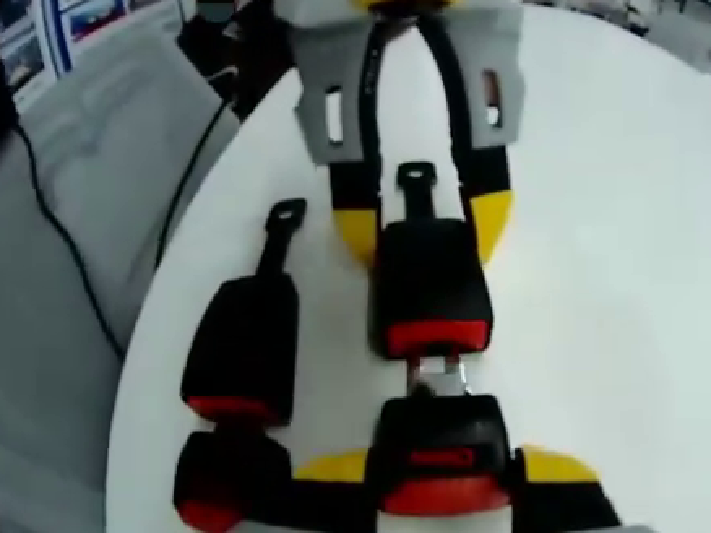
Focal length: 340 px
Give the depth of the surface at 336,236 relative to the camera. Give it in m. 0.223
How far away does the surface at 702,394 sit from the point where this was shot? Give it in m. 0.104
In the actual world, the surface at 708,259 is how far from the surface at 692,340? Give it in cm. 9.0
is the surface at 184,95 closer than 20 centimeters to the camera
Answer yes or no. No
